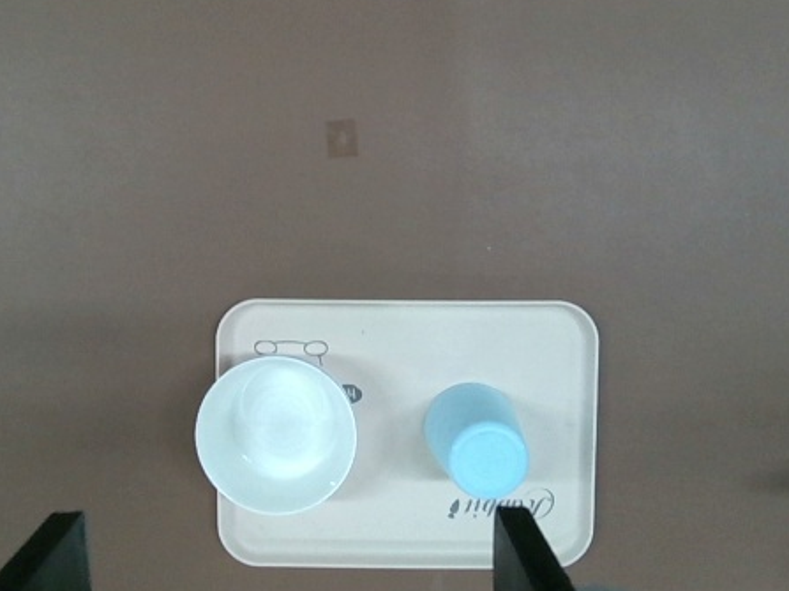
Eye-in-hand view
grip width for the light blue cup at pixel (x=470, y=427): 6.2 centimeters
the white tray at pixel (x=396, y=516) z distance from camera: 56.0 centimeters
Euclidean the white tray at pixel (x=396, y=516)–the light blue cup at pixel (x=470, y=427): 14.0 centimeters
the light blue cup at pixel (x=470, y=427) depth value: 46.7 centimeters
